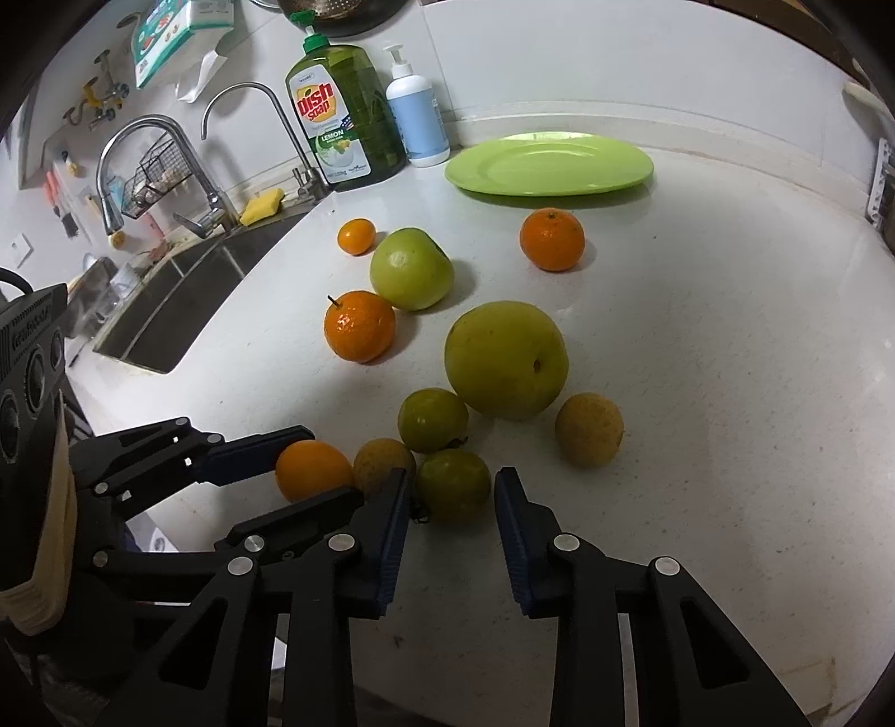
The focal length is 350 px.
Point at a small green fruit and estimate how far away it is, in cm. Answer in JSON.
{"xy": [453, 481], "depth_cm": 11.6}
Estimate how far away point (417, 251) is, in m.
0.180
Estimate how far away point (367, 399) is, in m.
0.182
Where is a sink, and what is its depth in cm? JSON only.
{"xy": [168, 314], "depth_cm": 49.8}
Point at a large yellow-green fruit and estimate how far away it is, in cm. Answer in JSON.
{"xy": [507, 361], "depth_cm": 12.1}
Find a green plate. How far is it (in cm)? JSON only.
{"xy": [551, 165], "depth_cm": 31.3}
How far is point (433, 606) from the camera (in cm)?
11.3
